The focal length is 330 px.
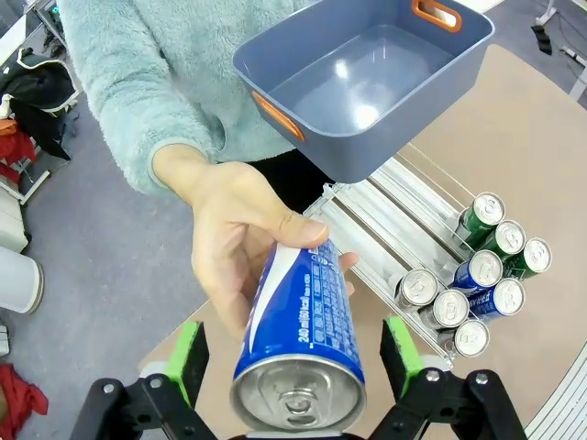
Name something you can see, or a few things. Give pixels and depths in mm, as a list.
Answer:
- blue can (301, 334): 112 mm

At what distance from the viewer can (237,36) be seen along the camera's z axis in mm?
405

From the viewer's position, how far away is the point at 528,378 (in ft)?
1.43

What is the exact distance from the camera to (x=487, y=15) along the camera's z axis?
1949 mm

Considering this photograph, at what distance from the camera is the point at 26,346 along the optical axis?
5.188 ft

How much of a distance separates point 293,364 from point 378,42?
0.46m

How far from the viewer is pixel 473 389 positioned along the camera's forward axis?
0.276 feet

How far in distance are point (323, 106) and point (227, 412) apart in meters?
0.52

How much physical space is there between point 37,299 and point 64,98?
4.658ft

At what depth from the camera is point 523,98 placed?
24.58 inches

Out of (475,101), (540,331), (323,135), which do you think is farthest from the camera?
(475,101)

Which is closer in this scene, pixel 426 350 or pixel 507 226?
pixel 507 226

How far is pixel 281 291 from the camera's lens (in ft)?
0.47

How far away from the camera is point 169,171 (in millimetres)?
271

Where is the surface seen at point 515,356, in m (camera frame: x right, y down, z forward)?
(0.390, 0.236, 0.458)

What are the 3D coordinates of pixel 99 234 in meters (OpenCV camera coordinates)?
(-1.196, 0.070, 1.780)

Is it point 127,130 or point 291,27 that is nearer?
point 127,130

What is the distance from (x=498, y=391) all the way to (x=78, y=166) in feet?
8.54
